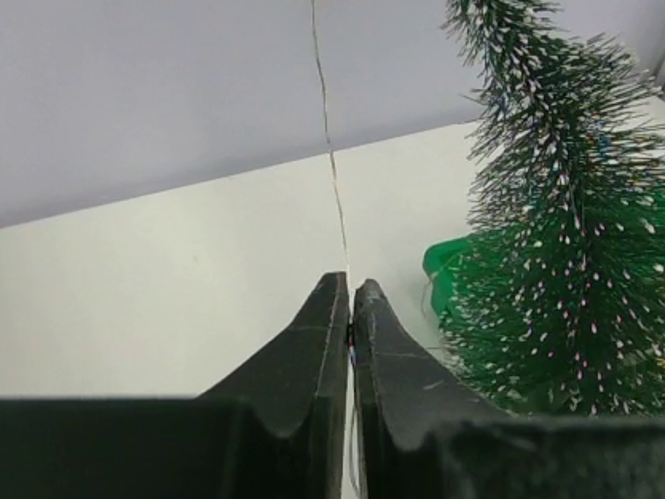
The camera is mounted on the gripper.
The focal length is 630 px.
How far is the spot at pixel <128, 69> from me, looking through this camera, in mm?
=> 553
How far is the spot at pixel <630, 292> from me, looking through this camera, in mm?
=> 171
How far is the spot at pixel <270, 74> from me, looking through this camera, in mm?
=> 617
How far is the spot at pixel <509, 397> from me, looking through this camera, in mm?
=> 197
